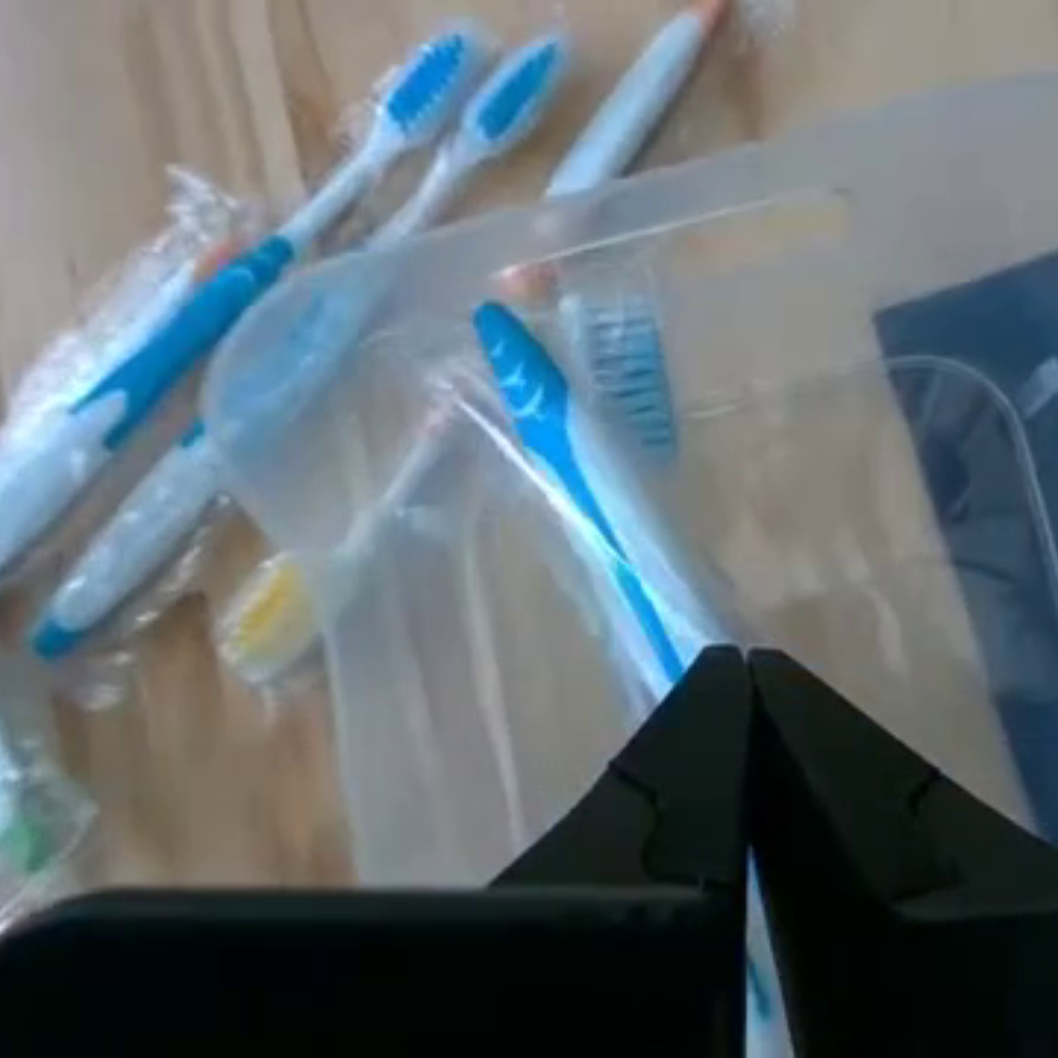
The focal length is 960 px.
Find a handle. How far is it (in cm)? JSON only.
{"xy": [142, 539], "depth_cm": 22.1}
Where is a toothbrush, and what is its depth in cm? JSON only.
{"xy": [24, 501], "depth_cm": 20.8}
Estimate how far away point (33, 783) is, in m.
0.217
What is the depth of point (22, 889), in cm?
21.7
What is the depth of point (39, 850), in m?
0.215
